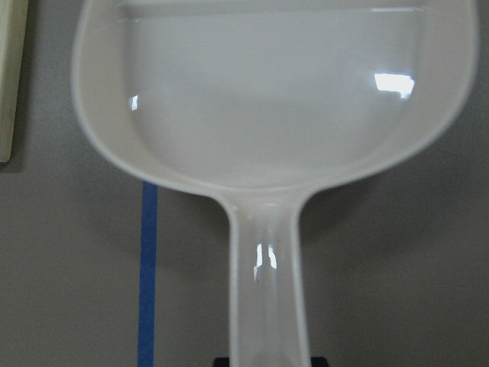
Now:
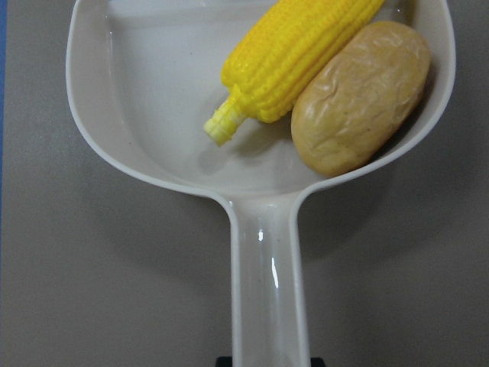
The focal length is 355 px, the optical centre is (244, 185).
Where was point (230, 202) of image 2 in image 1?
moved
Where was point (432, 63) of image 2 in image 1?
out of view
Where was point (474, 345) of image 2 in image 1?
out of view
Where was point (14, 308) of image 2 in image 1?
out of view
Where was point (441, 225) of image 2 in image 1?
out of view
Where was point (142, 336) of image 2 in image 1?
out of view
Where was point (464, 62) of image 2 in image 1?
out of view
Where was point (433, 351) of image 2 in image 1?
out of view
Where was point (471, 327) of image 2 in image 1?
out of view
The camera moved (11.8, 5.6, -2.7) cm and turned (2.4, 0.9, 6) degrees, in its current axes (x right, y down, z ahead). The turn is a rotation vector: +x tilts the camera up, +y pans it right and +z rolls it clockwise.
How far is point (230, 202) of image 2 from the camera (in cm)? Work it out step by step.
Match in image 1: it moved, so can't triangulate
Depth ≈ 17.0 cm
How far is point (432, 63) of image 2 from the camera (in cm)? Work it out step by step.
Match in image 1: out of view, so can't triangulate
Depth ≈ 20.5 cm
